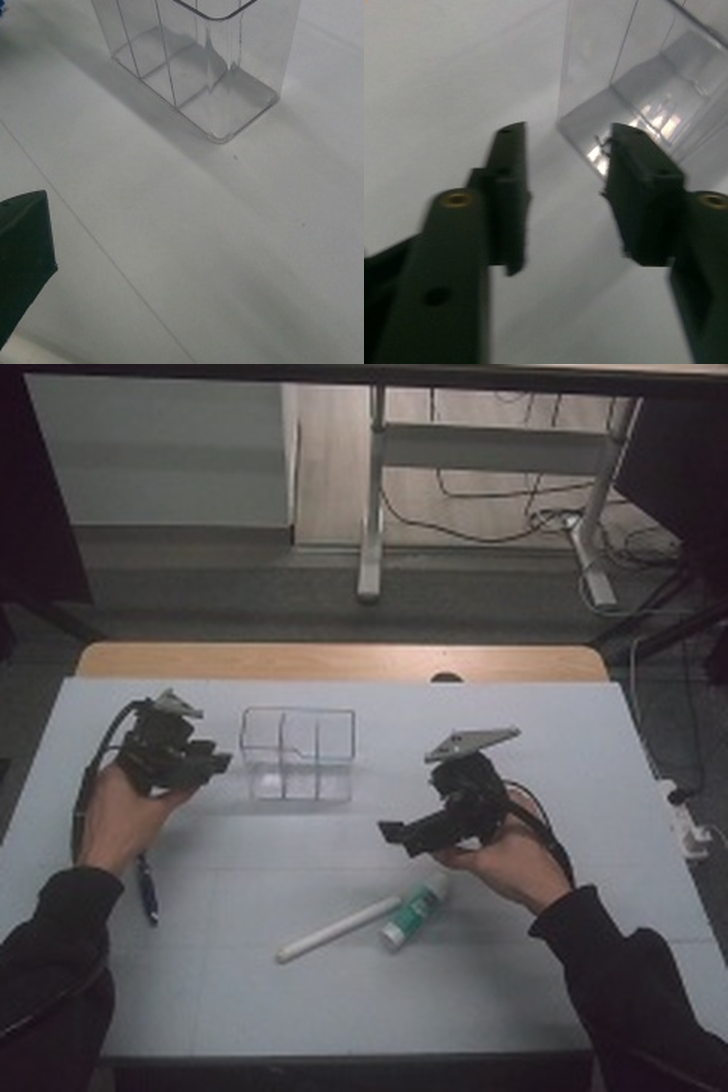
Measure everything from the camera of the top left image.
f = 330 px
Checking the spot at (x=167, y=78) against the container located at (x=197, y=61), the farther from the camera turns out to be the spot at (x=167, y=78).
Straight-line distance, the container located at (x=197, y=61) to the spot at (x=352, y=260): 0.126m.
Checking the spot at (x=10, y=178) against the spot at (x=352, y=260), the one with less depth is the spot at (x=352, y=260).
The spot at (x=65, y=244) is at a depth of 0.182m.
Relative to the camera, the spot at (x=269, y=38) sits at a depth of 0.172m.
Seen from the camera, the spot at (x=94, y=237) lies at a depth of 0.183m.
